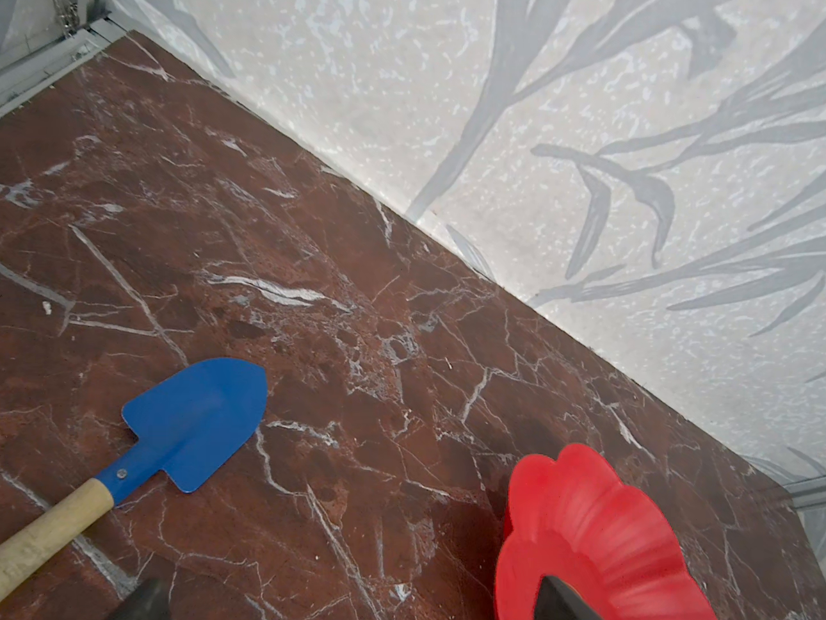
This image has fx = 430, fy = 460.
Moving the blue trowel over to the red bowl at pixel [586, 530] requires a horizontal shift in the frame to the right.
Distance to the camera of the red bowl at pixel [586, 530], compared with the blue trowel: farther.
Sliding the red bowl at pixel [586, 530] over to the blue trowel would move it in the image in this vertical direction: up.
